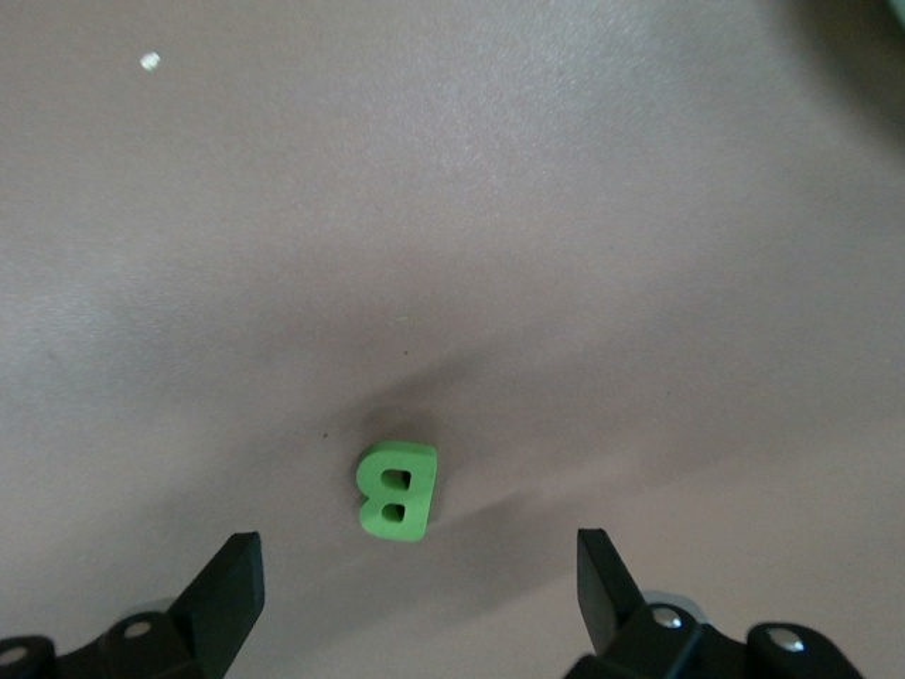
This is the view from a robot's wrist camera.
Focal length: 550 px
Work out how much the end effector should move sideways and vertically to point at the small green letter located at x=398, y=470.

8 millimeters left and 16 millimeters up

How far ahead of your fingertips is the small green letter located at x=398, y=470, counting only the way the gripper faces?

approx. 17 millimeters

